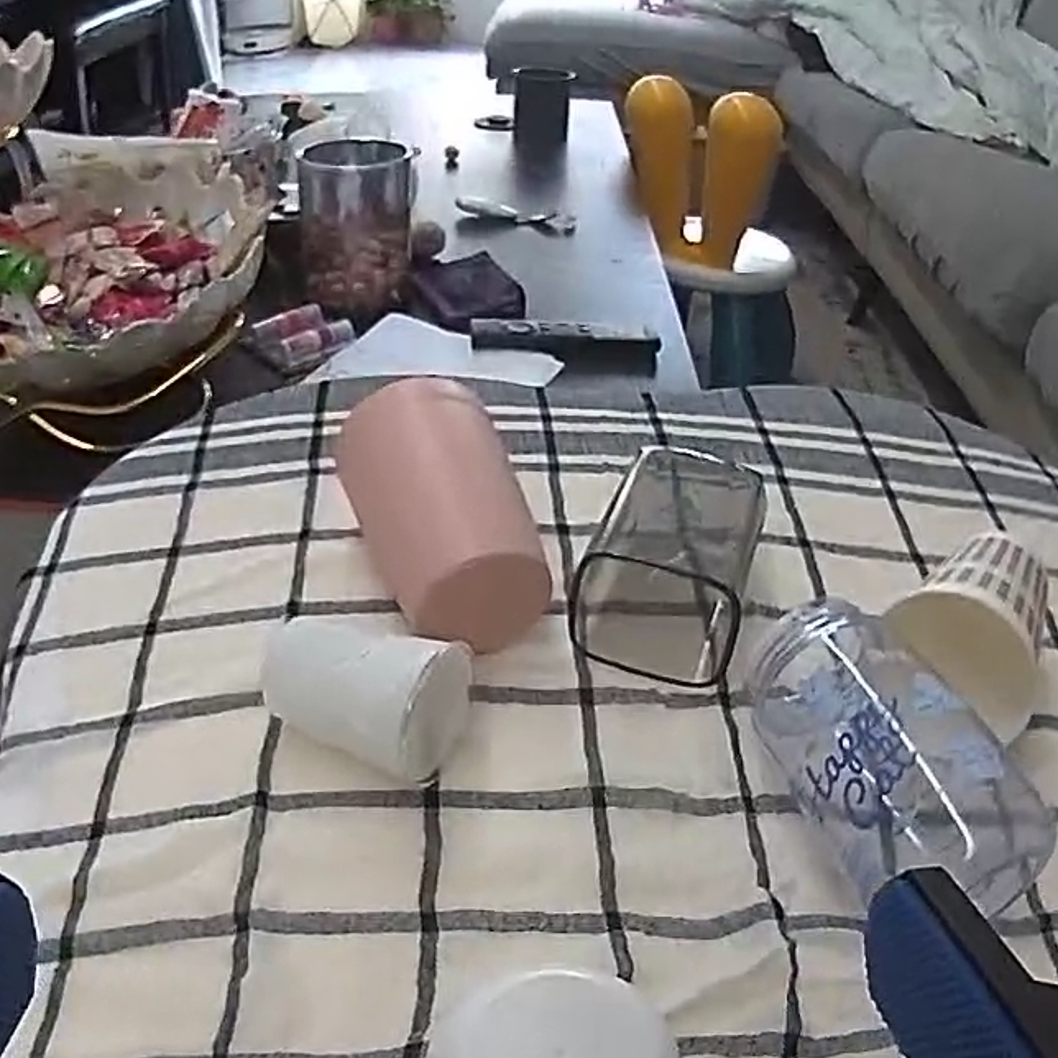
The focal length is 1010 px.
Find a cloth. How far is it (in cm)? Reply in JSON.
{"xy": [914, 28], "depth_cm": 189.4}
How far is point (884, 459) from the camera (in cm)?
53.4
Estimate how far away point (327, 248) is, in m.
0.841
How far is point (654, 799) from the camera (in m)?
0.358
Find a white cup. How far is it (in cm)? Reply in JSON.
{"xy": [968, 621], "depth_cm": 34.1}
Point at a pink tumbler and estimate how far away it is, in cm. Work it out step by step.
Pixel: (421, 459)
Edge pixels: (390, 384), (496, 648)
Apparent size = √((496 - 390)² + (648 - 384)²) = 284 px
Actual size ≈ 12.2 cm
Depth = focal length · actual size / apparent size = 1010 · 12.2 / 284 = 43.4 cm
